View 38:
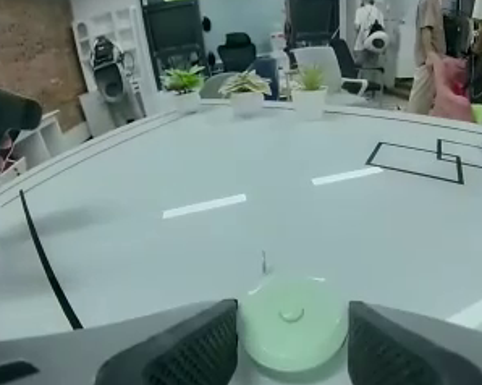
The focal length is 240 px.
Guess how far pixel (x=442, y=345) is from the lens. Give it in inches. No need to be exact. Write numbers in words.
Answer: two inches
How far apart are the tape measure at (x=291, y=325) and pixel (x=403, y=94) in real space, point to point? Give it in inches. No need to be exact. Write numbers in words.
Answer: one hundred eighty-three inches
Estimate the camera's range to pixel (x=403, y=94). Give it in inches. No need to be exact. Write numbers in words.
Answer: one hundred thirty-five inches
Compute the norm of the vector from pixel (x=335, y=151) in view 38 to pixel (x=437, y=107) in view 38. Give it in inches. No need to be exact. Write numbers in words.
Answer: seventy-four inches
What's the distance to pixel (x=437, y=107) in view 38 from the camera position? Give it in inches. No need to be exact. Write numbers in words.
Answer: fifty-six inches
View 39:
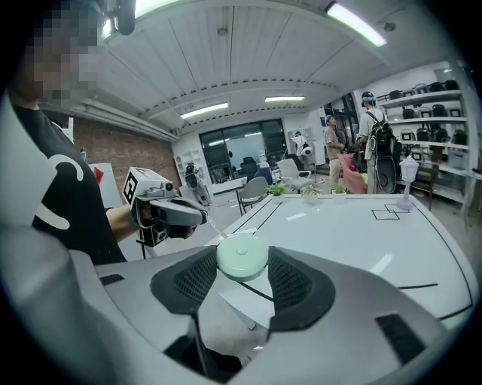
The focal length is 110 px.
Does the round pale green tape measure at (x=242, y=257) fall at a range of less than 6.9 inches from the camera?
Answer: yes
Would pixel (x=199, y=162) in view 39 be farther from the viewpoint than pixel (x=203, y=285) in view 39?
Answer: yes
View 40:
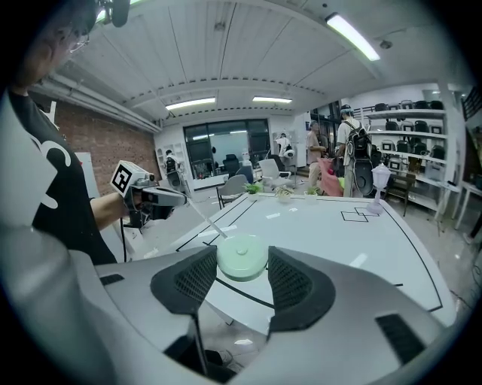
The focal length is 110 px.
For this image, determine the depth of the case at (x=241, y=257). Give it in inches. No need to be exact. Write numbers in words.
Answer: four inches
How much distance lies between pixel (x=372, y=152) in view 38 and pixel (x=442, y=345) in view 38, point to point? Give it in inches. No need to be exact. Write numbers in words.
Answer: nine inches
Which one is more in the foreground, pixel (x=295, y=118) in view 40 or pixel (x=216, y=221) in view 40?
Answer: pixel (x=216, y=221) in view 40
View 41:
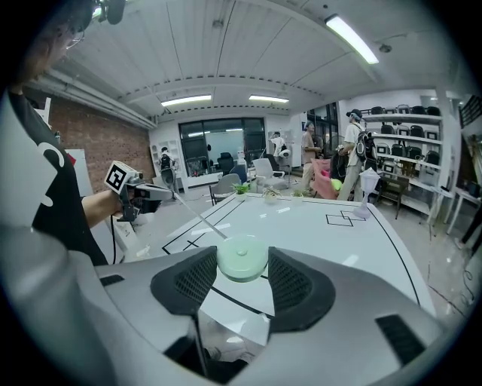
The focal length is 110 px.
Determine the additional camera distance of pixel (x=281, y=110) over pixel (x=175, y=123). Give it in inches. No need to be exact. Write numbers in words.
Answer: twenty-nine inches
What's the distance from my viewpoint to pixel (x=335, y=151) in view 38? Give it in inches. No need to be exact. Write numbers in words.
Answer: ten inches
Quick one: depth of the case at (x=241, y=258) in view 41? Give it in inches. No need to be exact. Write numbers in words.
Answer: four inches
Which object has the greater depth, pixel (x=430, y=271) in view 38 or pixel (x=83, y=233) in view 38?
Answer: pixel (x=83, y=233) in view 38
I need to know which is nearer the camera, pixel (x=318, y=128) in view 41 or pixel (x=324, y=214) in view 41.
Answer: pixel (x=324, y=214) in view 41
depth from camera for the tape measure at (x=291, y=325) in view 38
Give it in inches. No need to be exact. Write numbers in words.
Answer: four inches
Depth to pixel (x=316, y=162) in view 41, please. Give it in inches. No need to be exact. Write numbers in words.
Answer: seventy-six inches
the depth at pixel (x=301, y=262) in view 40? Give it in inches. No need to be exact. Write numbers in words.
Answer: three inches
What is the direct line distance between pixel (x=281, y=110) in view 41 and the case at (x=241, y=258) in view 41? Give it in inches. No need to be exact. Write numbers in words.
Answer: two hundred twenty-six inches
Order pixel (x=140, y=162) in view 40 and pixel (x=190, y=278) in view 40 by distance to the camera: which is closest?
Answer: pixel (x=190, y=278) in view 40
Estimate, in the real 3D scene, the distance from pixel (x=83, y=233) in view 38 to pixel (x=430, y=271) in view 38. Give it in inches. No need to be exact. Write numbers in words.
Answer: eleven inches
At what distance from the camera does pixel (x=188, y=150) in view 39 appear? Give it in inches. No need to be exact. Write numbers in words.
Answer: one hundred fifty-seven inches
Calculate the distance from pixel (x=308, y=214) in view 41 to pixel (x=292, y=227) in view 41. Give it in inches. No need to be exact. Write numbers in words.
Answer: four inches
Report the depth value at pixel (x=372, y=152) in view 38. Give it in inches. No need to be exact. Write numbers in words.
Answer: ten inches
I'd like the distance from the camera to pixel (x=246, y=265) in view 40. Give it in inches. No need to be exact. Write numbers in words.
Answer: four inches
